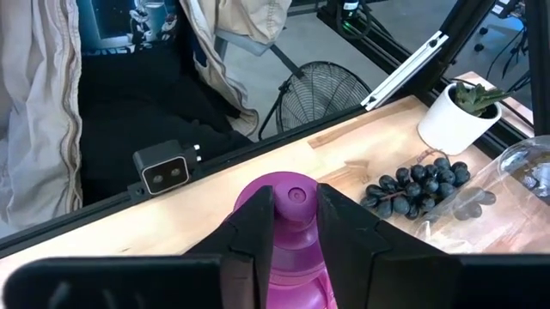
Input: which of the point at (109,184) and the point at (125,231) does the camera see from farther away
Format: JSON
Output: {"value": "point at (109,184)"}
